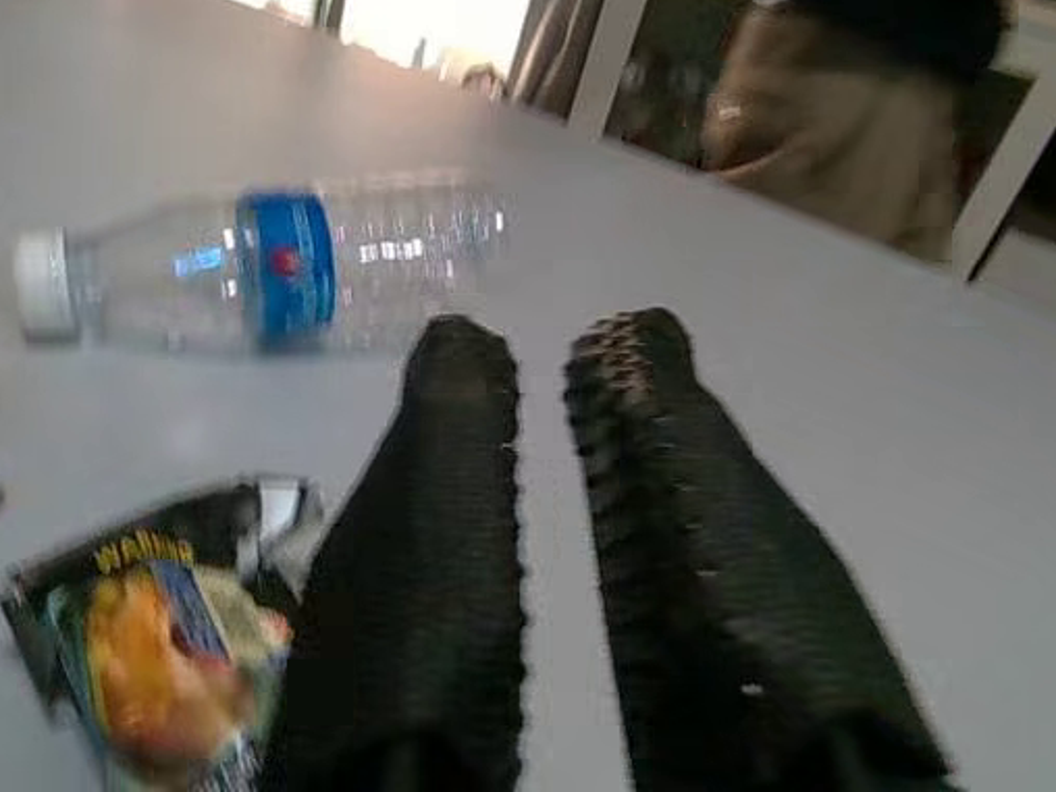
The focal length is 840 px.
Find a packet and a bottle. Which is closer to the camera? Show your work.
Packet: pixel (150, 624), depth ≈ 15.0 cm
Bottle: pixel (331, 267), depth ≈ 27.2 cm
Compare the depths: 15.0 < 27.2
Closer to the camera: packet
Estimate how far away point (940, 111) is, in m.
0.867
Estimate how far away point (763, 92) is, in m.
0.881
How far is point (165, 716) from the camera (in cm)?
14.3
